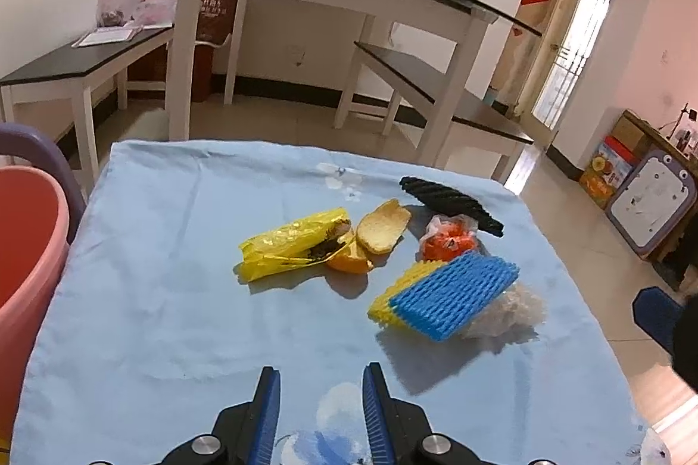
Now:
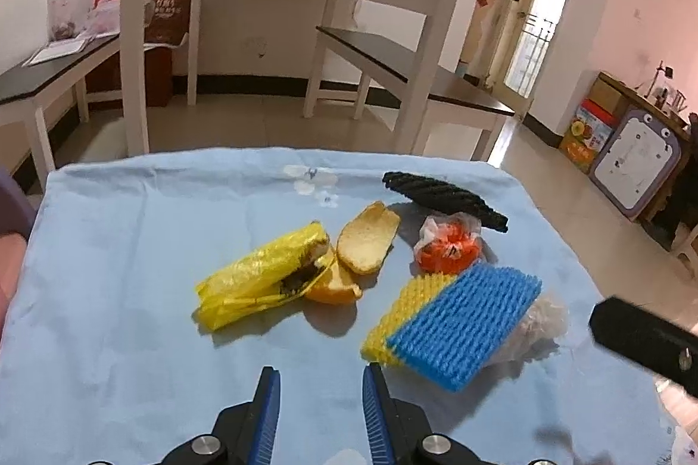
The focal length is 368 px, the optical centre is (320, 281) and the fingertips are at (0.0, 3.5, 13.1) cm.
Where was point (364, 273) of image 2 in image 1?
[377, 253]
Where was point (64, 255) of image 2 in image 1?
[126, 210]
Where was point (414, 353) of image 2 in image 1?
[409, 309]
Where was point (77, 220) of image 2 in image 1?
[139, 185]
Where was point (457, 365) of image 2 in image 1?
[442, 318]
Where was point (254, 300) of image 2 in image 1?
[288, 259]
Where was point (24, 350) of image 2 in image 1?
[86, 279]
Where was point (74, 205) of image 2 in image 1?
[137, 173]
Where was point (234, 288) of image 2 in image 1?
[272, 248]
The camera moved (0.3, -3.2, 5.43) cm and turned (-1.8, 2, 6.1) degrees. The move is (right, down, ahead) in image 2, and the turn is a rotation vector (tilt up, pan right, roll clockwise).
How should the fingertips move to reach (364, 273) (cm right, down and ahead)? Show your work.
Match in image 1: (377, 253)
Lens distortion: small
With the camera's turn undone = (377, 253) rotated by (1.8, -2, -6.1) degrees = (360, 236)
Parallax in y = 236 − 273 = -37 px
Pixels from centre = 236 − 281 = -45 px
Depth = (focal length × move down − pixels from centre × move ahead) ÷ parallax = (368 × (-3.2) − (-45) × 5.43) ÷ (-37) = (-1177.6 − (-244.35)) ÷ (-37) = -933.25 ÷ (-37) = 25.2 cm
Right of the camera = (x − centre x) × depth ÷ focal length = (364 − 320) × 25.2 ÷ 368 = 3.0 cm
Down from the camera = (y − centre y) × depth ÷ focal length = (273 − 281) × 25.2 ÷ 368 = -0.5 cm
Offset = (right, down, depth) − fingertips = (3.0, -0.5, 25.2) − (0.0, 3.5, 13.1) = (3.0, -4.0, 12.1) cm
Would the fingertips close on that exact spot? no
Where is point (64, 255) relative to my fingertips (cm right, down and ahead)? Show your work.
Match in image 1: (126, 210)
Lens distortion: too large to triangulate
Depth ≈ 21.8 cm
Right of the camera ≈ -18.6 cm
Down from the camera ≈ -1.9 cm
Offset = (right, down, depth) − fingertips = (-18.6, -1.9, 21.8) − (0.0, 3.5, 13.1) = (-18.6, -5.4, 8.7) cm
Would the fingertips close on that exact spot? no
